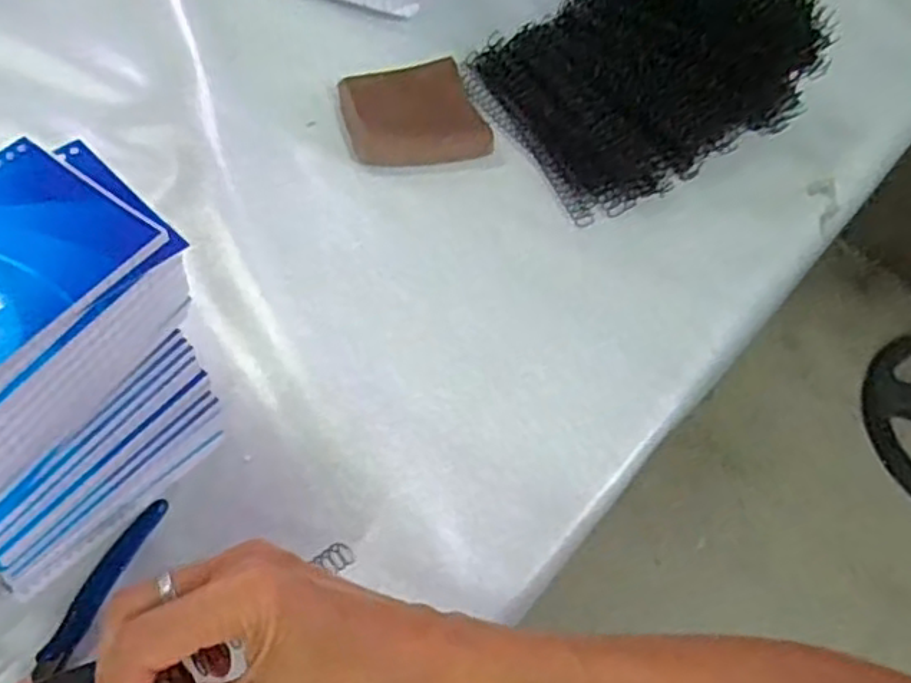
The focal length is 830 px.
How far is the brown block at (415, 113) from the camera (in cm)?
56.2
